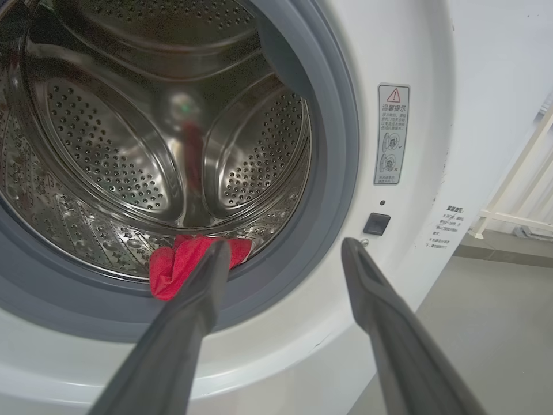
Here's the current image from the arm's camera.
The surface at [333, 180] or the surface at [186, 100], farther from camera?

The surface at [186, 100].

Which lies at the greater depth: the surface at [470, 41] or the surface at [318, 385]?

The surface at [318, 385].

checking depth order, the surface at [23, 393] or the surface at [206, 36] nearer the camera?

The surface at [23, 393].

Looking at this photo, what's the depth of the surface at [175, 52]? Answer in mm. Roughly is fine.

473 mm.

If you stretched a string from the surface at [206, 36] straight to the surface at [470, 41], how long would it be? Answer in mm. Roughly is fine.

410 mm.

